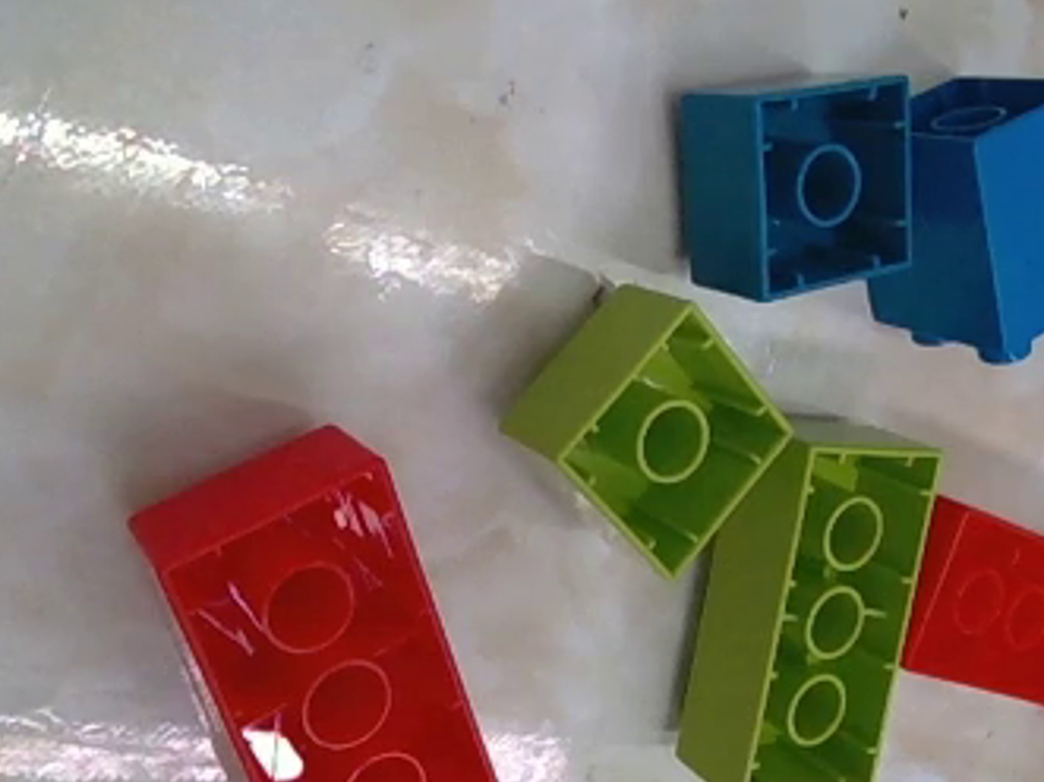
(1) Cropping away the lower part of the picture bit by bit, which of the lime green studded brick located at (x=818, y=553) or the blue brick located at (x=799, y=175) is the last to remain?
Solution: the blue brick
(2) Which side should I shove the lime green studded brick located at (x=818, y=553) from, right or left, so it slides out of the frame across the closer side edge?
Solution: left
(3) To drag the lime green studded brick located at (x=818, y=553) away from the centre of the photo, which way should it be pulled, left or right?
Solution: right
